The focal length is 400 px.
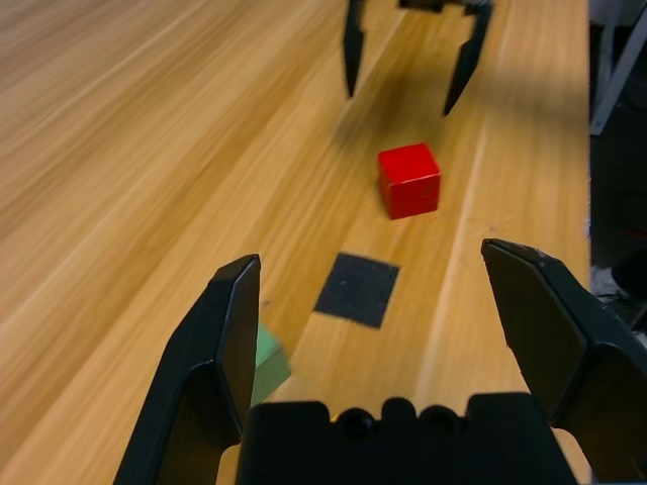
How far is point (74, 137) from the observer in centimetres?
44.1

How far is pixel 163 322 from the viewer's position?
0.922 ft

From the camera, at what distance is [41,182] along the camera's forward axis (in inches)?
15.69

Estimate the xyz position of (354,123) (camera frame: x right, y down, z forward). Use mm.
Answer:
(32, -125, 408)

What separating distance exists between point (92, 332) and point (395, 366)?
21.1 centimetres

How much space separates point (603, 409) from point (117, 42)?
0.712m

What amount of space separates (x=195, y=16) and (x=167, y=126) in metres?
0.294

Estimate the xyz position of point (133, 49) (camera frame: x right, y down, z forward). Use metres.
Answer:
(-0.274, -0.285, 0.572)

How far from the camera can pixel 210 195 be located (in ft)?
1.198

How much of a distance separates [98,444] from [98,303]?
0.347ft

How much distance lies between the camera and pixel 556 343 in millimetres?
85

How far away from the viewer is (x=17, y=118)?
0.478 m

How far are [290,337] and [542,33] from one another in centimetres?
46.8

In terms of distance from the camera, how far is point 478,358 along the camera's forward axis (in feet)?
0.792

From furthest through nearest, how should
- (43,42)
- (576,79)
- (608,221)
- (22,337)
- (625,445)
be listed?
(608,221), (43,42), (576,79), (22,337), (625,445)

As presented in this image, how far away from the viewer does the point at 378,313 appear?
270 mm

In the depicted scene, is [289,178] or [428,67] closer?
[289,178]

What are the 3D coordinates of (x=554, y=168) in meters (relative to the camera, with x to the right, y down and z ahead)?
(0.195, -0.066, 0.335)

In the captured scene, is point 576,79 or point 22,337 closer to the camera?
point 22,337

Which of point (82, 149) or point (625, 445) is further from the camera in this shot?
point (82, 149)

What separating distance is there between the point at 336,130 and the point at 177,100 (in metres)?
0.206

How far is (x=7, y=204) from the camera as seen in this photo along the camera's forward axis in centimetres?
38.1

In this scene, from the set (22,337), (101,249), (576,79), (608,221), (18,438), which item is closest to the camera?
(18,438)
